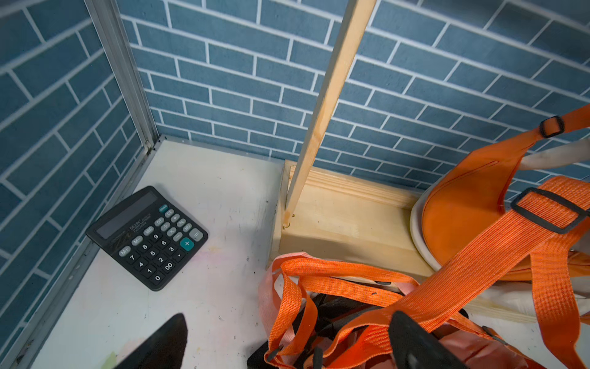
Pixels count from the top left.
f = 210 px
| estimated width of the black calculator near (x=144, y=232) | 149 mm. |
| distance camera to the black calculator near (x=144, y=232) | 345 mm. |
